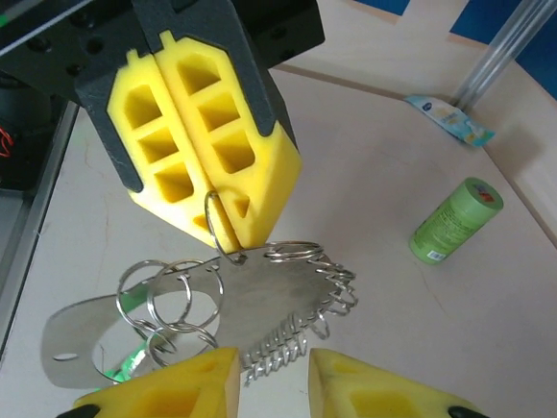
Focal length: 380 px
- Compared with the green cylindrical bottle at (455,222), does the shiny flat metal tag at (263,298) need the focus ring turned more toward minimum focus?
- yes
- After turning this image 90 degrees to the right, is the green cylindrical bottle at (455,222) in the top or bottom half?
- bottom
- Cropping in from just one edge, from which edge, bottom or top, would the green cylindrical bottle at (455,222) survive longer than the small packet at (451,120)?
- top
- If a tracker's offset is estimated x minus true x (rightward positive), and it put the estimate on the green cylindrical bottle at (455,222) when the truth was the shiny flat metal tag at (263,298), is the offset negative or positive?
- positive
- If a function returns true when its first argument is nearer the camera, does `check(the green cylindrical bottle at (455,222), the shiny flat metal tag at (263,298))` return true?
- no
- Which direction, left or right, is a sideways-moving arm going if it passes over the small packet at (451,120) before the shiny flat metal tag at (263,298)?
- left
